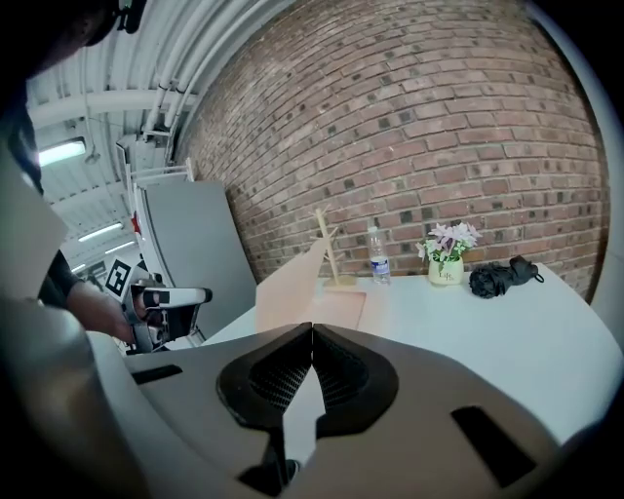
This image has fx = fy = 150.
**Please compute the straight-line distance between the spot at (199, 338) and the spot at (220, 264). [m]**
0.449 meters.

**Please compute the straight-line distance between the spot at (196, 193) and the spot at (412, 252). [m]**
1.151 meters.

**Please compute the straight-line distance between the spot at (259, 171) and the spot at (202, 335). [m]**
0.988 meters.

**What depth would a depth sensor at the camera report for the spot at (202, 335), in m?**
0.630 meters.

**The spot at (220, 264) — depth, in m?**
0.811 meters.

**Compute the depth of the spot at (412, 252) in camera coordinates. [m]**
0.505 meters.

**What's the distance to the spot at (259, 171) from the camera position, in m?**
0.750 meters.

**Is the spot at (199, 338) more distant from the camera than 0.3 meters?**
Yep.

